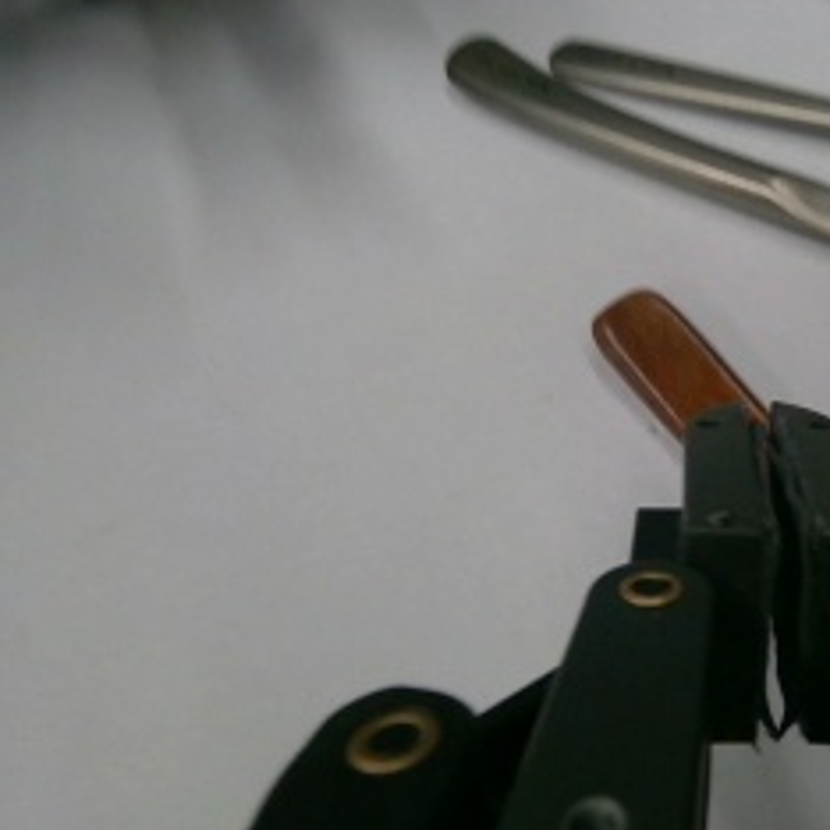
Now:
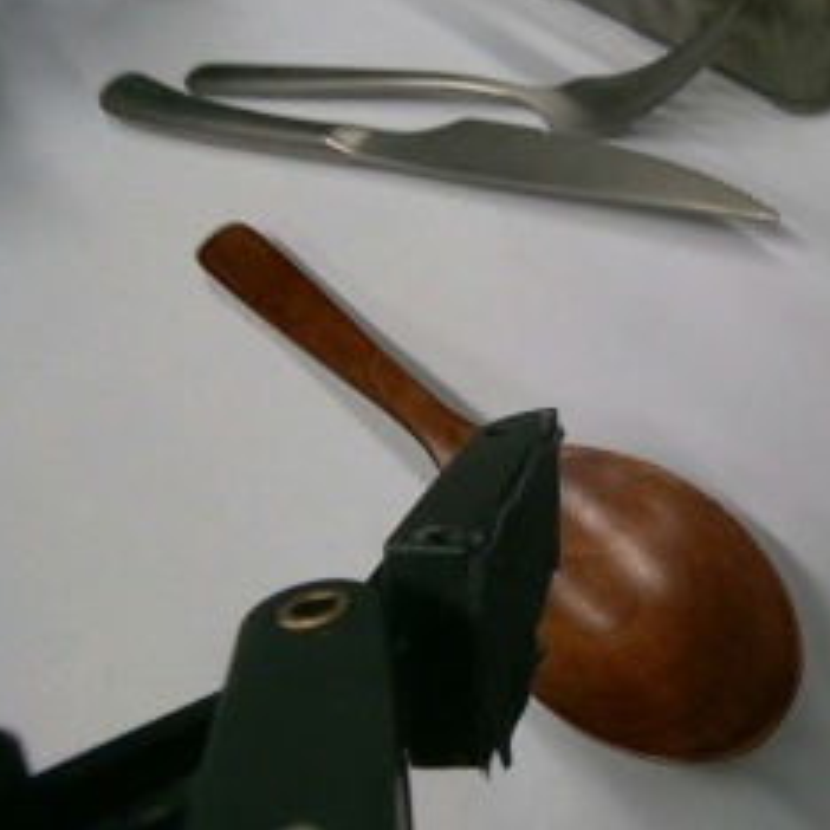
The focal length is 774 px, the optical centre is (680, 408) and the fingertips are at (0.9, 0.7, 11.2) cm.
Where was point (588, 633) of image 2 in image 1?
out of view
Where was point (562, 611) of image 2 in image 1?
out of view
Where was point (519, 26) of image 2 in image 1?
out of view
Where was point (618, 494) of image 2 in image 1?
out of view
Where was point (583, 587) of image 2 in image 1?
out of view
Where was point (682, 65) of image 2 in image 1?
out of view
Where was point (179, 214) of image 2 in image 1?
[546, 243]
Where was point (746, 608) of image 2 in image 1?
out of view
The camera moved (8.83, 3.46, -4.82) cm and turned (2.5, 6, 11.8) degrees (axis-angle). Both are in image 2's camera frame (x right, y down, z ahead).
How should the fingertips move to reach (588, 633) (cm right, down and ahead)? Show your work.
Match in image 1: out of view, so can't triangulate
Depth ≈ 9.8 cm
Right of the camera = (x − centre x) × depth / focal length = (588 − 680) × 9.8 / 774 = -1.2 cm
Down from the camera = (y − centre y) × depth / focal length = (633 − 408) × 9.8 / 774 = 2.8 cm
From the fingertips = (right, down, depth) − fingertips = (-1.2, 2.8, 9.8) − (0.9, 0.7, 11.2) = (-2.1, 2.1, -1.4) cm
Would the fingertips close on that exact spot? maybe
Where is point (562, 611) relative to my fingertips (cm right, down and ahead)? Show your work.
Match in image 1: out of view, so can't triangulate
Depth ≈ 10.0 cm
Right of the camera = (x − centre x) × depth / focal length = (562 − 680) × 10.0 / 774 = -1.5 cm
Down from the camera = (y − centre y) × depth / focal length = (611 − 408) × 10.0 / 774 = 2.6 cm
From the fingertips = (right, down, depth) − fingertips = (-1.5, 2.6, 10.0) − (0.9, 0.7, 11.2) = (-2.4, 1.9, -1.2) cm
Would the fingertips close on that exact spot? maybe
